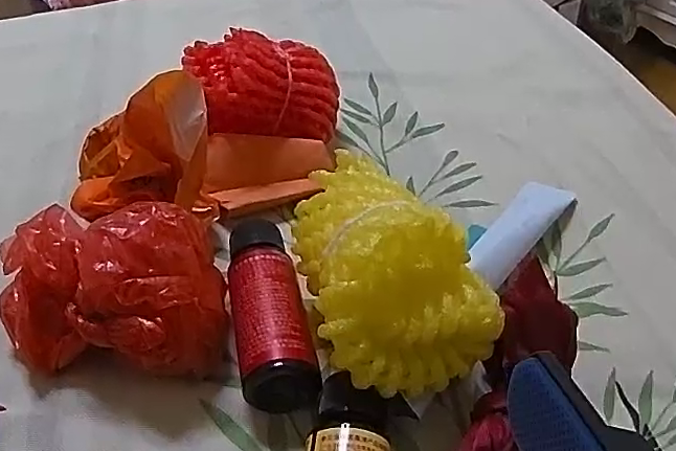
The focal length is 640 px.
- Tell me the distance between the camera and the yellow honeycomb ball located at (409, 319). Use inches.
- Around 6.5 in.
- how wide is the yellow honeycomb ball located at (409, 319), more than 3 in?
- no
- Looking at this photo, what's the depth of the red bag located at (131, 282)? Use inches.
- Around 7.2 in.
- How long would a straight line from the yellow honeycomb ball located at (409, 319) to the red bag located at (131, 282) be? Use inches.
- Approximately 3.1 in.
